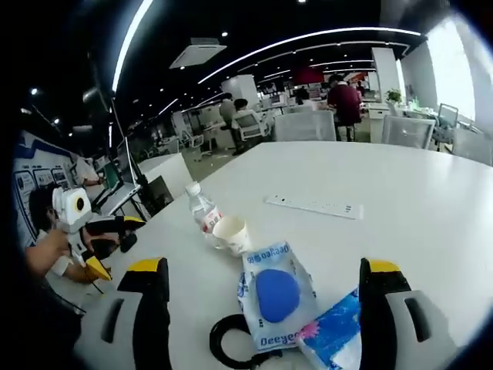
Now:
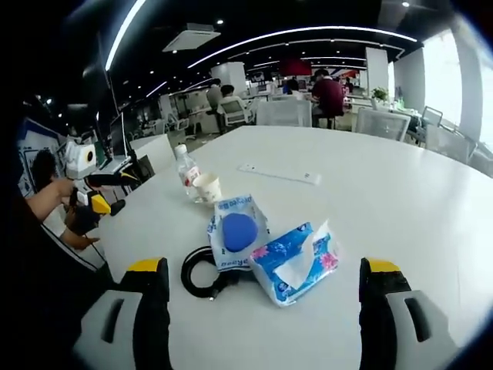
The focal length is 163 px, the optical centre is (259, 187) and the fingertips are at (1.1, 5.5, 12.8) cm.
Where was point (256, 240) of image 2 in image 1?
[300, 306]
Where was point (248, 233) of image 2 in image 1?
[289, 297]
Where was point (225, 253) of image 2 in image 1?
[263, 325]
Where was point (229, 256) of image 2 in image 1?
[269, 329]
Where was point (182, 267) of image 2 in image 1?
[210, 337]
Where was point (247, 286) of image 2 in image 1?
[292, 357]
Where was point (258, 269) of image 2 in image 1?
[310, 354]
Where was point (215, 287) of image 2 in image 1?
[254, 363]
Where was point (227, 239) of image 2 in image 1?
[264, 306]
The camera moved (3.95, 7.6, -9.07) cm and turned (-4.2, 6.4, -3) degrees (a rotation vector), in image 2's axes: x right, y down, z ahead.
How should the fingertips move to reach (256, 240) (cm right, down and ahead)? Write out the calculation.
Match in image 1: (300, 306)
Lens distortion: too large to triangulate
Depth by eye ≈ 32.2 cm
Right of the camera ≈ -0.7 cm
Down from the camera ≈ 10.9 cm
Offset = (right, down, depth) - fingertips = (-0.7, 10.9, 32.2) - (1.1, 5.5, 12.8) = (-1.8, 5.4, 19.4) cm
Would closing now pinch that exact spot? no
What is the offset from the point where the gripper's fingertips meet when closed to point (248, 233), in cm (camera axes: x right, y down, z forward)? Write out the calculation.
Match in image 1: (289, 297)
Lens distortion: too large to triangulate
Depth by eye ≈ 33.7 cm
Right of the camera ≈ -2.3 cm
Down from the camera ≈ 9.7 cm
Offset = (right, down, depth) - fingertips = (-2.3, 9.7, 33.7) - (1.1, 5.5, 12.8) = (-3.4, 4.2, 20.9) cm
Would closing now pinch that exact spot? no
